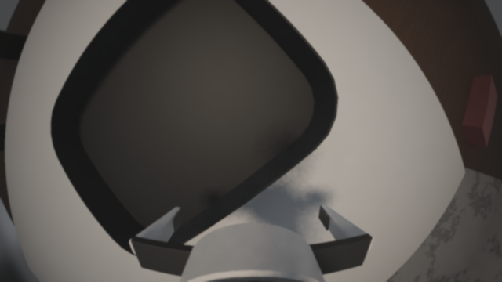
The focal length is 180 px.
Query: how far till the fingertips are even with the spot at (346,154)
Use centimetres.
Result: approximately 7.2 centimetres
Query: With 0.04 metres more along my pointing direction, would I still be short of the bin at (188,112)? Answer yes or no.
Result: yes
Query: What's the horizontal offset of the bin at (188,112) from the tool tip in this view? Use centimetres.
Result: left: 6.8 centimetres
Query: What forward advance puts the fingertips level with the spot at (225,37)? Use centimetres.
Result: approximately 6.9 centimetres
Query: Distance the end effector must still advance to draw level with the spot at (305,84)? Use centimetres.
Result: approximately 6.9 centimetres
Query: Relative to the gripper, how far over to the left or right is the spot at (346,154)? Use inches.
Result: right: 4.5 inches
